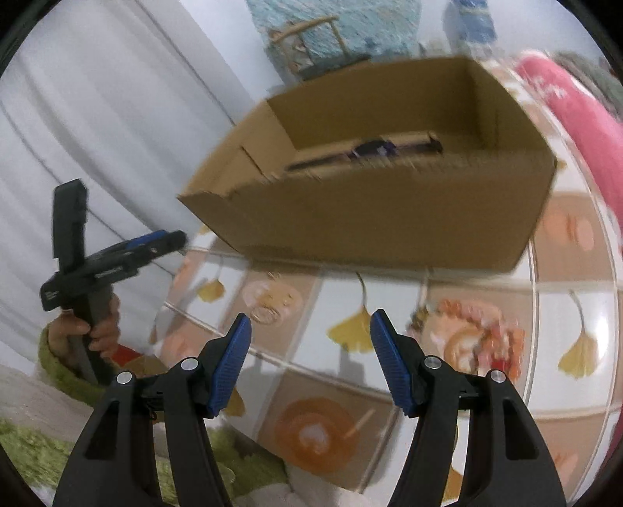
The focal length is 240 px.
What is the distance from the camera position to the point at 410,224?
0.461 feet

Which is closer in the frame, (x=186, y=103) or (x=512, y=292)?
(x=512, y=292)

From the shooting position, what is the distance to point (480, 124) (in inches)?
7.82

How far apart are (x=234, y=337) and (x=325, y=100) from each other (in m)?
0.323

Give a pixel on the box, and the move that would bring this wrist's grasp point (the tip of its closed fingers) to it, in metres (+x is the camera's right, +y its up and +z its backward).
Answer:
(370,218), offset (0.039, 0.062, -0.021)

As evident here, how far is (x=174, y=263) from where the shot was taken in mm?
1259

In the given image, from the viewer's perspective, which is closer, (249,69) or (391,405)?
(391,405)

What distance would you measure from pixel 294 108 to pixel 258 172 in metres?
0.118

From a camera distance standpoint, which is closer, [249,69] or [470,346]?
[470,346]

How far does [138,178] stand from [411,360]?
1.395 meters

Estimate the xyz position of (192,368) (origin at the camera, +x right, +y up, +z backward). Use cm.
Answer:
(-4.0, -3.8, -6.9)

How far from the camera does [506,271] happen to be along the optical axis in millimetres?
142

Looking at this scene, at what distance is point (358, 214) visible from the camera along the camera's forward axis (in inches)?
5.90

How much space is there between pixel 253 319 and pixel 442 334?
176 mm

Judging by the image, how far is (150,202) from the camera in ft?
3.517

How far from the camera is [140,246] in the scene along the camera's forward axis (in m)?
0.173

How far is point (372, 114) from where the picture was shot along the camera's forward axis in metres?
0.280

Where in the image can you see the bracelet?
(486, 335)

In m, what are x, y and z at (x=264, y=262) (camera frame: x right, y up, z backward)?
(-0.051, -0.006, -0.273)
